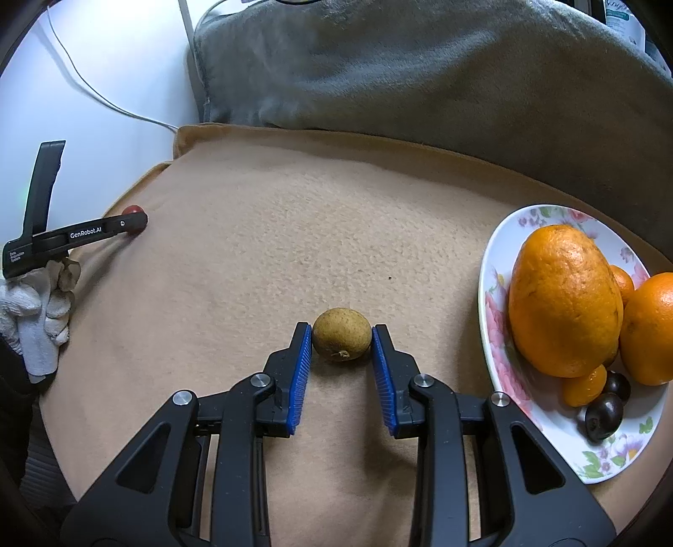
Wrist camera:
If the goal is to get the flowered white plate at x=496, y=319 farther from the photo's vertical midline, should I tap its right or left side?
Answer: left
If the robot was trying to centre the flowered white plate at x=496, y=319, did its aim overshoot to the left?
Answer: yes
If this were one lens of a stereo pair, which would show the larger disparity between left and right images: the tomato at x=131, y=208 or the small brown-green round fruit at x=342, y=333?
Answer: the small brown-green round fruit
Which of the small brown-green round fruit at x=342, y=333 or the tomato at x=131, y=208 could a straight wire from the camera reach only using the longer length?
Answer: the tomato
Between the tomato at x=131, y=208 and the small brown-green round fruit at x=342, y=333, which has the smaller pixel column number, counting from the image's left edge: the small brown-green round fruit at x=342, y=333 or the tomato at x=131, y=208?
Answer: the tomato
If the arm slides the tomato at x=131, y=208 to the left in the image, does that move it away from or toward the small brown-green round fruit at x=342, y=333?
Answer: away from
